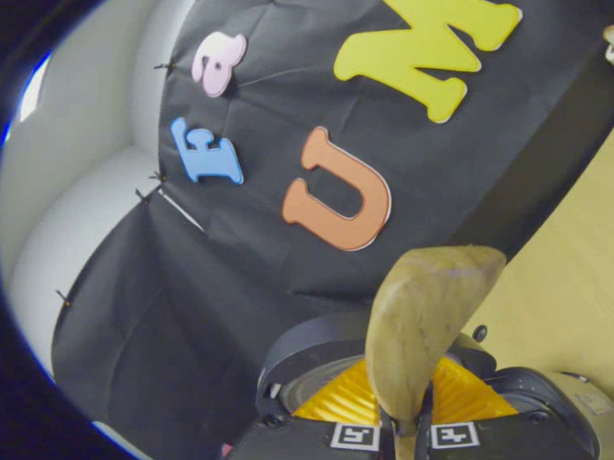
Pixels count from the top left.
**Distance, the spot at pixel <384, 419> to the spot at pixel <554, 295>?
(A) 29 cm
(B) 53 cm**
(B)

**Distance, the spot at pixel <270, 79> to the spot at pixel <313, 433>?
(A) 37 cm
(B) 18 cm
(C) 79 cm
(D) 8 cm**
(C)

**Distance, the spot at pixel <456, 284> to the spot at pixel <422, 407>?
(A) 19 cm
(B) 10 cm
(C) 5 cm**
(C)

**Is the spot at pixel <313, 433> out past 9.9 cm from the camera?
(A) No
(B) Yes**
(A)

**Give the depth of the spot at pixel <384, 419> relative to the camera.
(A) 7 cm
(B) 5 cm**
(A)

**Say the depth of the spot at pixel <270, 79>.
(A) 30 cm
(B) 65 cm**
(B)

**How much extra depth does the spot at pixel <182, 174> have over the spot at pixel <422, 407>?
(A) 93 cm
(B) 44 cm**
(A)

